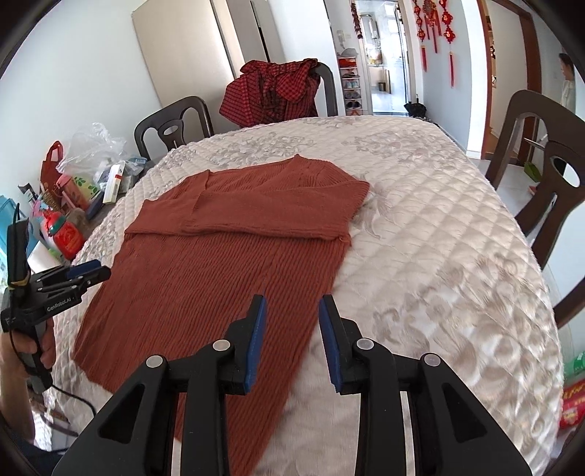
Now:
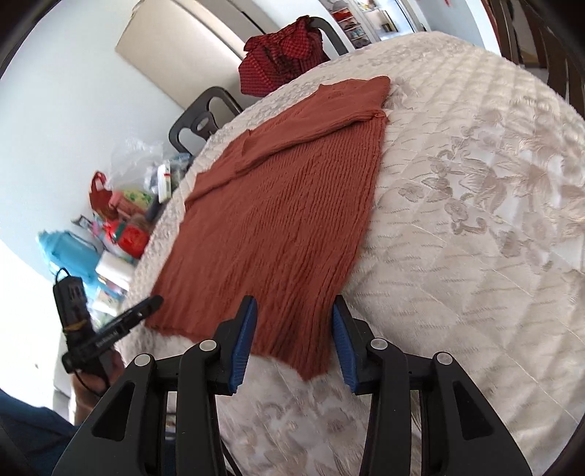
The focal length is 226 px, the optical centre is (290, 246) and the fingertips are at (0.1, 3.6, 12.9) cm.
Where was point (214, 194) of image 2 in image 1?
[155, 242]
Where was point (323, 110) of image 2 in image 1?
[288, 198]
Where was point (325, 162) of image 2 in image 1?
[273, 278]
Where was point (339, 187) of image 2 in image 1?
[281, 320]
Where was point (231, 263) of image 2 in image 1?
[163, 349]
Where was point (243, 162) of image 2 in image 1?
[192, 223]
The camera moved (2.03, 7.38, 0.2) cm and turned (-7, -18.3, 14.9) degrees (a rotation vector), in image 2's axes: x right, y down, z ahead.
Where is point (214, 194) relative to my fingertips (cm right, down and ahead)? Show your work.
Same point in image 1: (155, 242)
Lens distortion: too large to triangulate
Estimated depth: about 32.3 cm
Right of the camera: about -11.5 cm
Down from the camera: about -7.8 cm
From the fingertips = (right, down, depth) - fingertips = (-11.5, -7.8, 32.3) - (0.1, 3.6, 12.9) = (-11.6, -11.4, 19.4) cm
Is that point where the fingertips would close? no
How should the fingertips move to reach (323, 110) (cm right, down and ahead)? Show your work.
Same point in image 1: (288, 198)
Lens distortion: too large to triangulate
Estimated depth: about 24.6 cm
Right of the camera: about 4.1 cm
Down from the camera: about -17.1 cm
From the fingertips = (right, down, depth) - fingertips = (4.1, -17.1, 24.6) - (0.1, 3.6, 12.9) = (4.0, -20.7, 11.7) cm
Is that point where the fingertips would close? no
